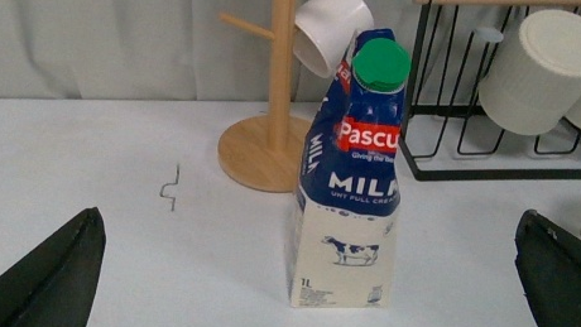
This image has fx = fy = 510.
If you swept your gaze across the photo from one side edge to the other, which edge, left or right, should you start from to reach the green cap at [383, 62] as early as possible? right
Which side should I shove the green cap at [383, 62] from, right or left, so it slides out of the frame across the more distant side edge? right
